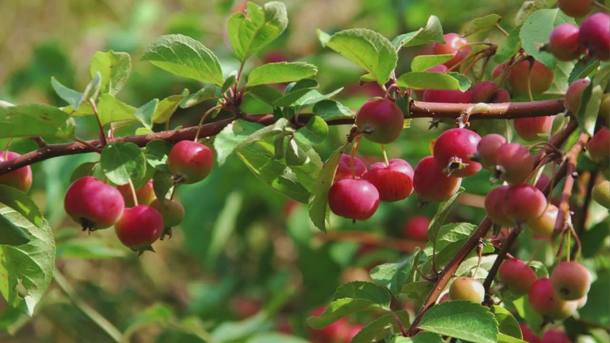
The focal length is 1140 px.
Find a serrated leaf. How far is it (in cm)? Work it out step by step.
Position in the image: (184, 58)
Endpoints: (148, 45), (222, 72)
Size in the image = √((222 − 148)² + (72 − 45)²) = 79 px
Real size ≈ 3.3 cm
Depth = focal length × real size / size in the image = 1140 × 3.3 / 79 = 47.6 cm
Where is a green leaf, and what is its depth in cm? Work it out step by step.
Position in the image: (323, 190)
Endpoints: (314, 225), (339, 147)
Size in the image = √((339 − 314)² + (225 − 147)²) = 82 px
Real size ≈ 3.5 cm
Depth = focal length × real size / size in the image = 1140 × 3.5 / 82 = 48.7 cm
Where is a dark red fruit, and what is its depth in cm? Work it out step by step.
Position in the image: (93, 203)
Endpoints: (66, 193), (121, 214)
Size in the image = √((121 − 66)² + (214 − 193)²) = 59 px
Real size ≈ 2.5 cm
Depth = focal length × real size / size in the image = 1140 × 2.5 / 59 = 48.3 cm
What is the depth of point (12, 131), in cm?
45.6
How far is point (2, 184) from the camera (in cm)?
49.4
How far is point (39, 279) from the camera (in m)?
0.50
